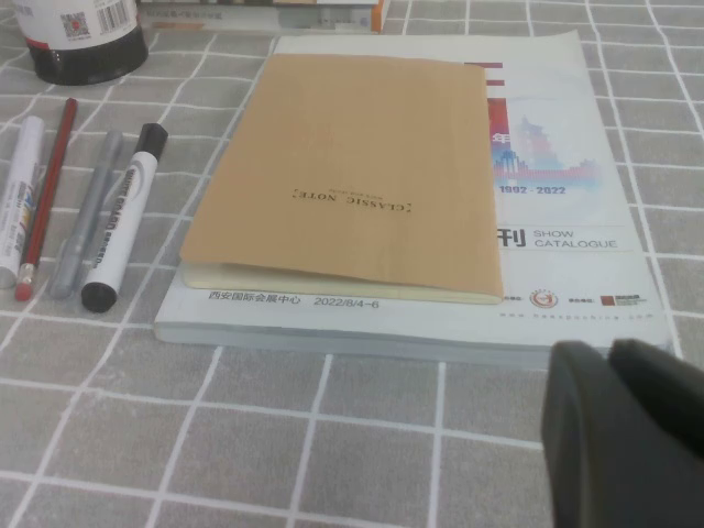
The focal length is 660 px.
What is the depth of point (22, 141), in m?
0.400
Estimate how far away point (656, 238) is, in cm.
34.2
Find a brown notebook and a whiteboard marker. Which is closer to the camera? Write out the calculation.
Brown notebook: at (353, 182), depth: about 34.2 cm
Whiteboard marker: at (103, 281), depth: about 30.4 cm
Depths: 30.4 < 34.2
Closer to the camera: whiteboard marker
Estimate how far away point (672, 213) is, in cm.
35.7
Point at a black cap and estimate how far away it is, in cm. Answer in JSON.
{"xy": [152, 138], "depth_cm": 39.8}
